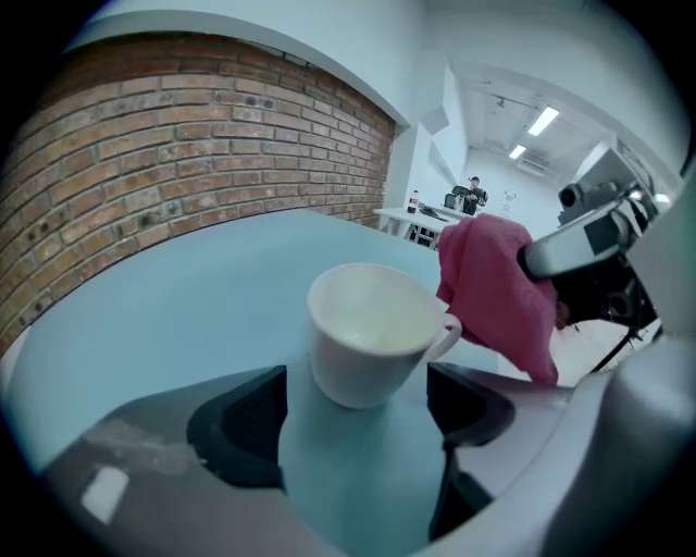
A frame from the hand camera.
(1) Tell me which of the point at (483, 353) and the point at (250, 268) is more distant from the lens.
Solution: point at (250, 268)
(2) What is the direct line distance between the point at (483, 353) and the point at (435, 276), in centimetres? Number only.
Solution: 18.3
(3) The point at (449, 357) vs the point at (213, 354), which is nearer the lens?
Solution: point at (213, 354)
(4) hey which is further back, the point at (435, 276) or the point at (371, 294)
Solution: point at (435, 276)
(5) From the camera's point of view, is the point at (261, 388) more than 12 centimeters away? Return a boolean.
Solution: false
